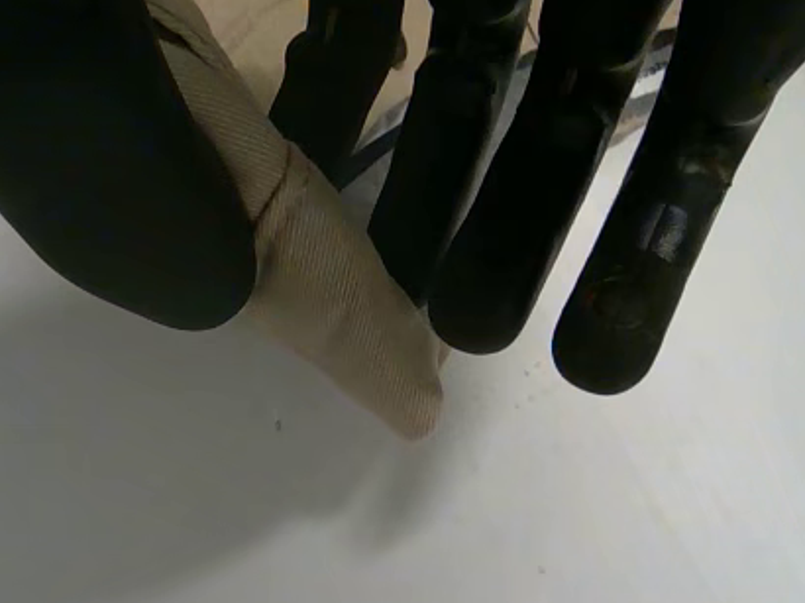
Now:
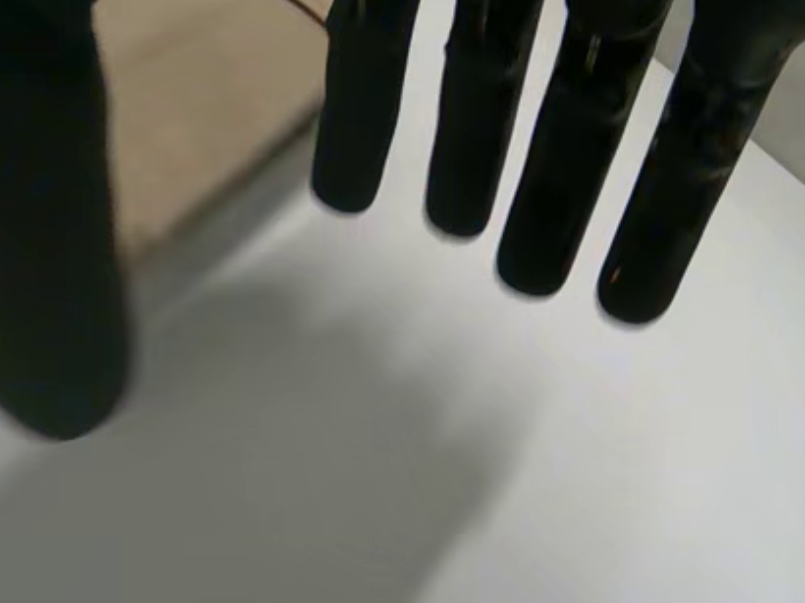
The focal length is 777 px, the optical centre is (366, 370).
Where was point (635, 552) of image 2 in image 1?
out of view
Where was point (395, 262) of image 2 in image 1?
out of view
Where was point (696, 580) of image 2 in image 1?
out of view
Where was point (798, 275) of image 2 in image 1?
out of view
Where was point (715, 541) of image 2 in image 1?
out of view
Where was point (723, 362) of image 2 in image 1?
out of view
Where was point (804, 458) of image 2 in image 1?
out of view
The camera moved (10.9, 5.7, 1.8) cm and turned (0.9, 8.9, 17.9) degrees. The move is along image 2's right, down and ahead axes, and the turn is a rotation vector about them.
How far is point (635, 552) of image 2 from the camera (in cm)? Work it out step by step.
Match in image 1: out of view, so can't triangulate
Depth by eye ≈ 24.3 cm
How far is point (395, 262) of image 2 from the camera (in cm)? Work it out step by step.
Match in image 1: out of view, so can't triangulate
Depth by eye ≈ 24.9 cm
